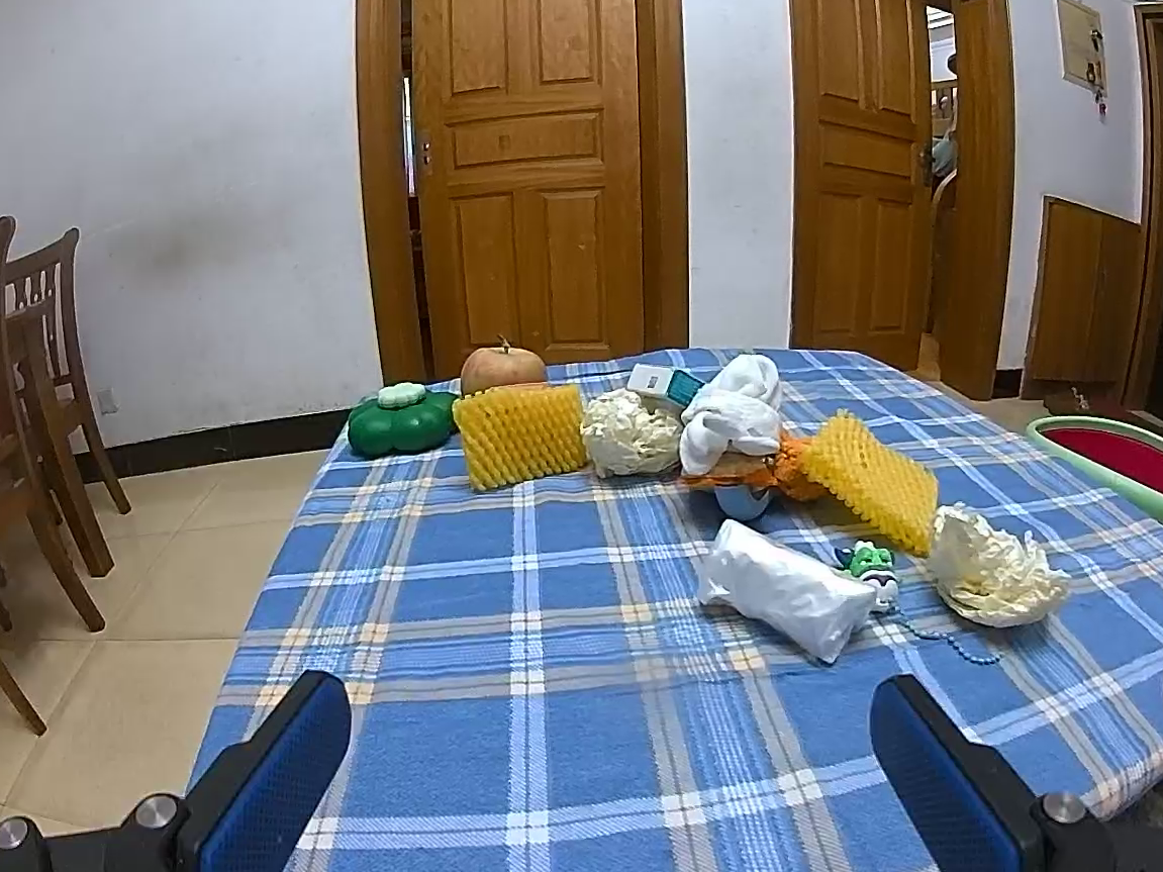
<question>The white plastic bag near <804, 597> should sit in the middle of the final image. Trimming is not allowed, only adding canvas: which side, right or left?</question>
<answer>right</answer>
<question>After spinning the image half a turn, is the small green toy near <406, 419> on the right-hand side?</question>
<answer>yes</answer>
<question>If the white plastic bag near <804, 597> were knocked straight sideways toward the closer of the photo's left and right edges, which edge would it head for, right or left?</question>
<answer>right</answer>
